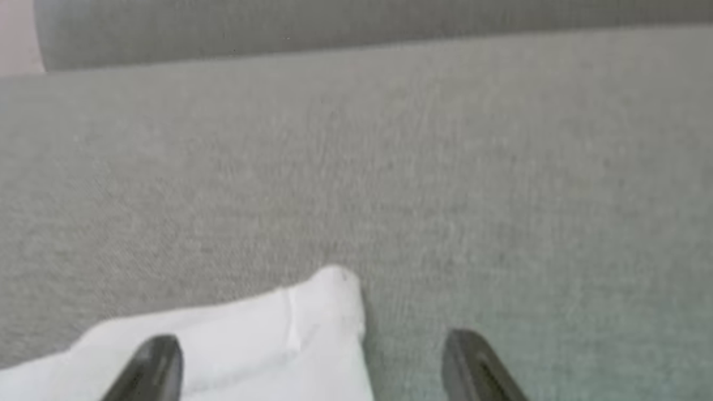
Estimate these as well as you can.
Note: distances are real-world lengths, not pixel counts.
The spot at pixel 522,315 and the spot at pixel 691,22 are twenty-three centimetres apart.
Along the camera's viewing axis, the spot at pixel 214,311 is sixteen centimetres out.
The estimated depth of the spot at pixel 166,310 from the camera is seventeen centimetres.
